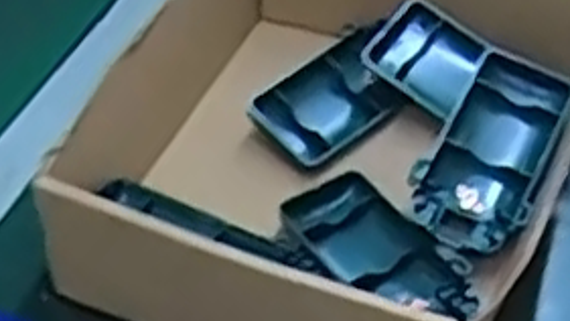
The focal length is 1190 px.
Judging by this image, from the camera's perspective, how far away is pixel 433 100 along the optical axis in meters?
0.54

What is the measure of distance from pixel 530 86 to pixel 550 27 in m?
0.04

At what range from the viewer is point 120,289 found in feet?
1.52

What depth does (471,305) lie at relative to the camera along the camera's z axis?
1.553ft

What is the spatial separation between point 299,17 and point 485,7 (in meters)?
0.10

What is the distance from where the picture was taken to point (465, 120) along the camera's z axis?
1.710 feet

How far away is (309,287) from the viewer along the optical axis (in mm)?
412

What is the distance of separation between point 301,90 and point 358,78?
3.1cm

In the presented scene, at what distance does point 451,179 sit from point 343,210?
0.159 ft

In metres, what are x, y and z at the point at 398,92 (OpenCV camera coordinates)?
(0.054, -0.032, 0.558)

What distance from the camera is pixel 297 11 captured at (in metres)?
0.60

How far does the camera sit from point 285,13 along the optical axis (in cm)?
60.5

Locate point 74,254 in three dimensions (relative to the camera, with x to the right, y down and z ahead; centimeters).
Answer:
(-8.2, 3.7, 46.3)

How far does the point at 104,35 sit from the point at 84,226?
0.19 metres

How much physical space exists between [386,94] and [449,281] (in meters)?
0.11

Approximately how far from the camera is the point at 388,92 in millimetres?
561

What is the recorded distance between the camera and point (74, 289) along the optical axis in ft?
1.57

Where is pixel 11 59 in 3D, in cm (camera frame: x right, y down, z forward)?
(-15.8, -5.8, 69.1)
